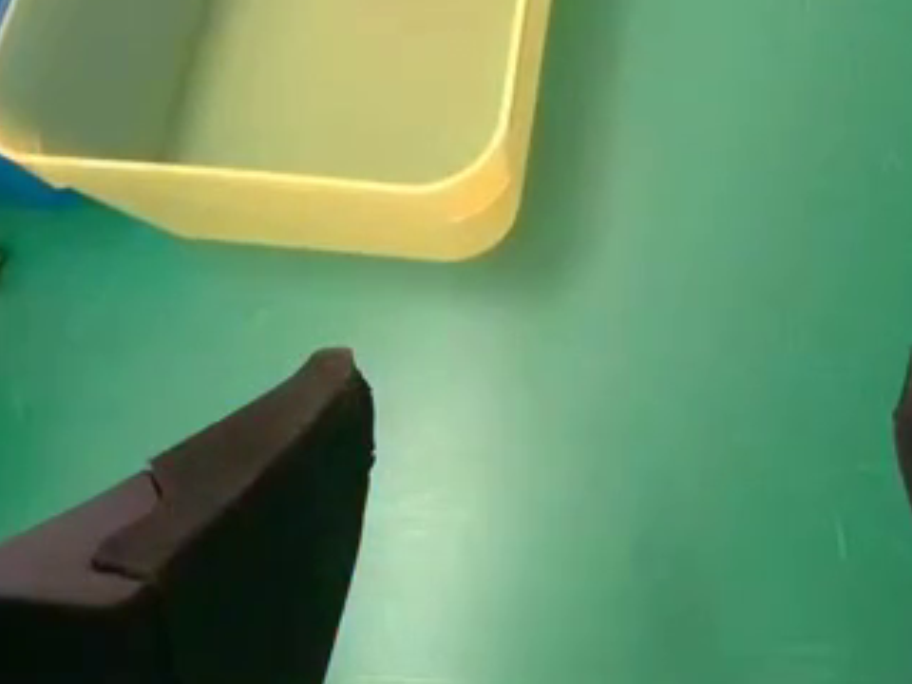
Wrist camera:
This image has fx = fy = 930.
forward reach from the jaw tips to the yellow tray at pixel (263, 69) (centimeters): 21.0
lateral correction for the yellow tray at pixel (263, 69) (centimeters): left 10.5
